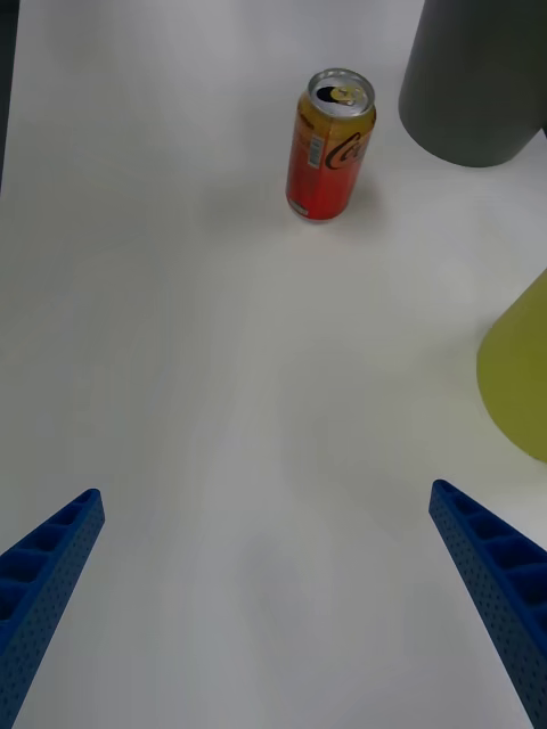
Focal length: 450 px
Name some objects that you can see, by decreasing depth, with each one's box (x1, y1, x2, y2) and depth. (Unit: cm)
1. dark gray cylindrical container: [399, 0, 547, 166]; 41.7 cm
2. yellow cup: [477, 269, 547, 462]; 35.4 cm
3. red soda can: [286, 68, 376, 221]; 34.3 cm

